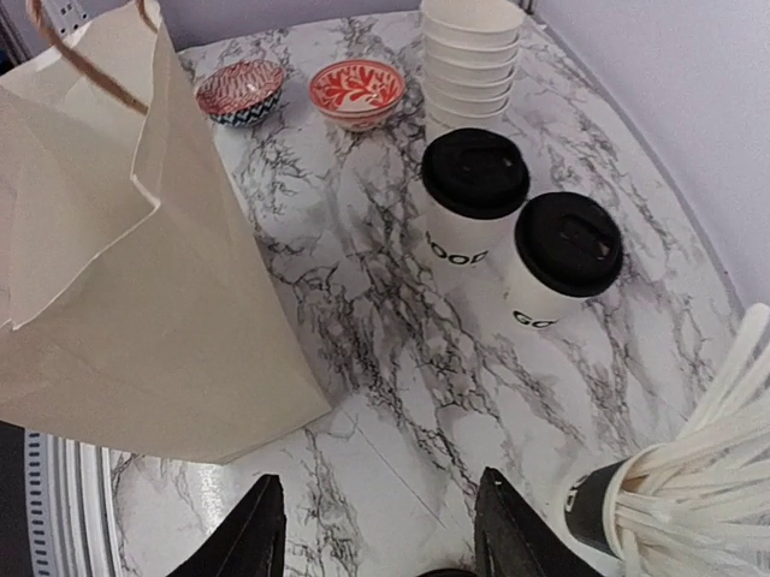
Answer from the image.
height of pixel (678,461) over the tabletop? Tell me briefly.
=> Pixel (678,461) is 117 millimeters above the tabletop.
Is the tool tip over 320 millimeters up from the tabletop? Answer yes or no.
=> No
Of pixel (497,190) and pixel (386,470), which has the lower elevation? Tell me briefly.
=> Of pixel (497,190) and pixel (386,470), pixel (386,470) is lower.
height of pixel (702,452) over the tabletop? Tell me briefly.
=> Relative to the tabletop, the height of pixel (702,452) is 135 millimeters.
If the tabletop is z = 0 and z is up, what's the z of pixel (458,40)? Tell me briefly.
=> Pixel (458,40) is 185 millimeters above the tabletop.
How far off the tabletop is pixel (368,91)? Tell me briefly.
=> Pixel (368,91) is 22 millimeters above the tabletop.
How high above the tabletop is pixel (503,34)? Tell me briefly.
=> Measured up from the tabletop, pixel (503,34) is at 194 millimeters.
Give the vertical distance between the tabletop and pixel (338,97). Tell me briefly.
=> Relative to the tabletop, the height of pixel (338,97) is 22 millimeters.
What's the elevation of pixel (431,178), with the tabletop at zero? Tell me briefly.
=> Measured up from the tabletop, pixel (431,178) is at 110 millimeters.
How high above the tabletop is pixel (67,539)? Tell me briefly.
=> Measured up from the tabletop, pixel (67,539) is at 0 millimeters.
